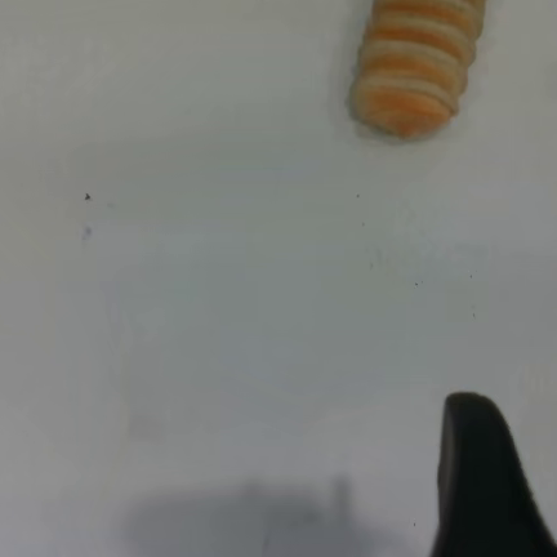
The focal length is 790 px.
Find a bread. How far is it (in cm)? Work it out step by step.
Position in the image: (420, 41)
Edges: (367, 24), (475, 51)
Size in pixels = √((475 - 367)² + (51 - 24)²) = 111 px
True size ≈ 6.4 cm
Distance from the camera = focal length × true size / size in pixels = 790 × 6.4 / 111 = 45.5 cm
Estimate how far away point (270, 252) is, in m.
0.447
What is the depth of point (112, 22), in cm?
48.2
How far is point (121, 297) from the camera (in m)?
0.436
